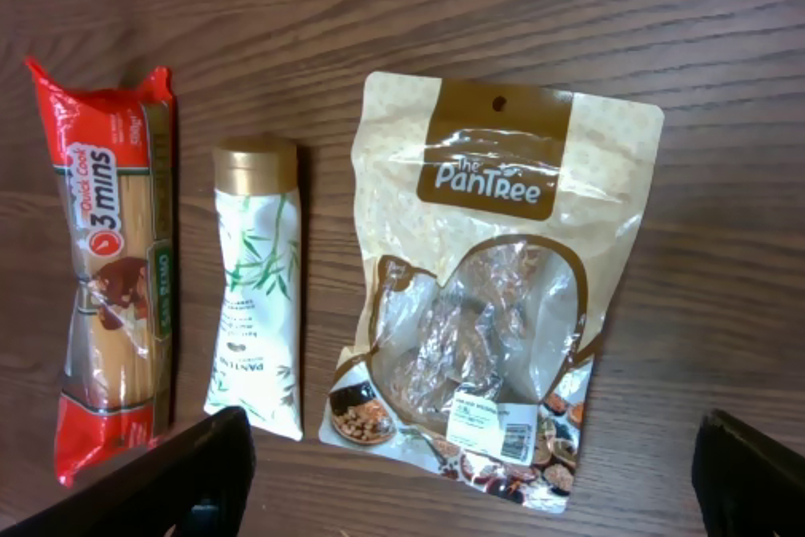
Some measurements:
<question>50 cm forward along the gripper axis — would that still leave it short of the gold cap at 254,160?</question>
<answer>No.</answer>
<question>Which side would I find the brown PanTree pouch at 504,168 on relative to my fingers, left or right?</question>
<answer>Should be right.</answer>
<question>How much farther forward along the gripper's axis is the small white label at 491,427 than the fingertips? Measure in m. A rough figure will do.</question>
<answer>0.15 m forward.</answer>
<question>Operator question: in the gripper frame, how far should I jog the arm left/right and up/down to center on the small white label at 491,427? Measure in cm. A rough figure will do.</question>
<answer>Move 1 cm to the right and 14 cm down.</answer>
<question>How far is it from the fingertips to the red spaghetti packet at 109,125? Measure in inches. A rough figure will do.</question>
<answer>It measures 14 in.</answer>
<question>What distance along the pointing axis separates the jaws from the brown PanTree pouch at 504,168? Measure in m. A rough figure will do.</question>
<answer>Approx. 0.18 m.</answer>
